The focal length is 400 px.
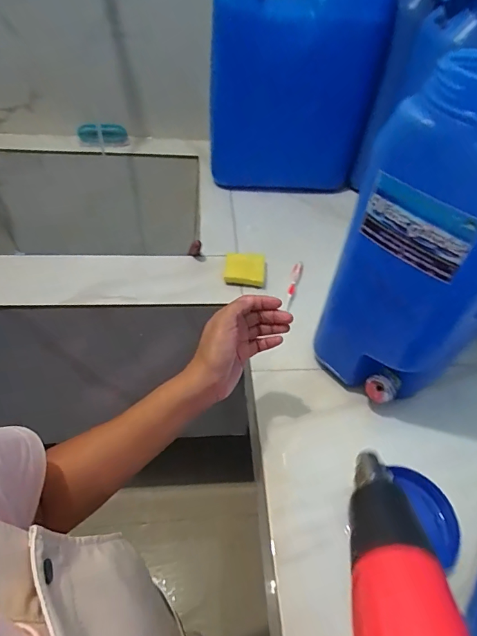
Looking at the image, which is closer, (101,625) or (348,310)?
(101,625)

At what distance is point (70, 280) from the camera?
2.494 ft

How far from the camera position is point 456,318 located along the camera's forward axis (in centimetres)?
44.2

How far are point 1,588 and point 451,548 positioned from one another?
0.444 metres

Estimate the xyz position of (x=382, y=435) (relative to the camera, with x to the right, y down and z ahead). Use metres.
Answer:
(0.197, 0.161, 0.547)

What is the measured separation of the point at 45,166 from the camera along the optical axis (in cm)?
105.6

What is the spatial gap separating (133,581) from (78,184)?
3.518 ft

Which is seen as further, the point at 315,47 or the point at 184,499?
the point at 184,499

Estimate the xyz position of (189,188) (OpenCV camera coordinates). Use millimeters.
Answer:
(-143, -376, 1160)

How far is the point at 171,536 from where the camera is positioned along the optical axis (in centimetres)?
127.2

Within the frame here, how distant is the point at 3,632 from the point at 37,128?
110.5 cm

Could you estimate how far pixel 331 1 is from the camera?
72.6cm

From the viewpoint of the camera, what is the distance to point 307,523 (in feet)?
1.555

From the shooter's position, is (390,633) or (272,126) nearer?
(390,633)

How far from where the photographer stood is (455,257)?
0.371m

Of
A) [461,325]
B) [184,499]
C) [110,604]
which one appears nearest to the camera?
[110,604]

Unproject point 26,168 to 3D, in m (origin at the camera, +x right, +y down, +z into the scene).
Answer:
(-0.570, -0.402, 1.076)

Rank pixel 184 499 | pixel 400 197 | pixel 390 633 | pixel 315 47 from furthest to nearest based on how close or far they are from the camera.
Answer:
pixel 184 499 > pixel 315 47 > pixel 400 197 > pixel 390 633

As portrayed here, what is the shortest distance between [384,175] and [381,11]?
624mm

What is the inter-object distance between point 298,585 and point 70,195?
1.151 meters

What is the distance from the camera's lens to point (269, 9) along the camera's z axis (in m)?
0.775

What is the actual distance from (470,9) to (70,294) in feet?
2.624

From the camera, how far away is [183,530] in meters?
1.272
